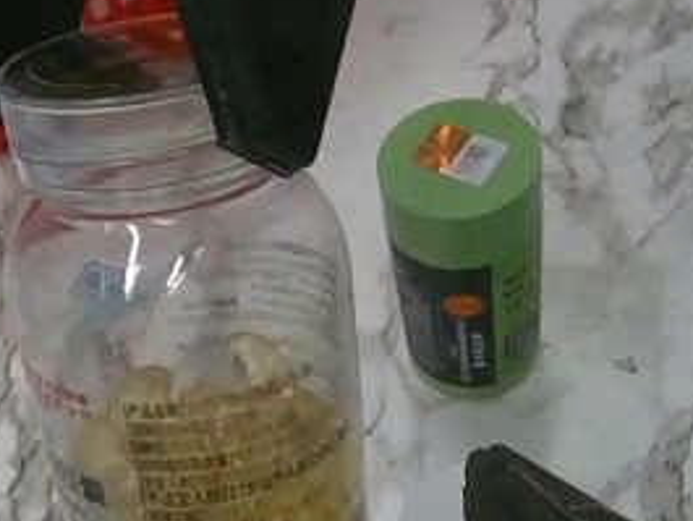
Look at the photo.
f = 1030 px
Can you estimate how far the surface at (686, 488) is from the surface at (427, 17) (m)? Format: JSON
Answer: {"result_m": 0.27}
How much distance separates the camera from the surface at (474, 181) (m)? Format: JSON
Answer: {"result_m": 0.31}
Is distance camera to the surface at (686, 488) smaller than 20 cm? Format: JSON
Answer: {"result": false}
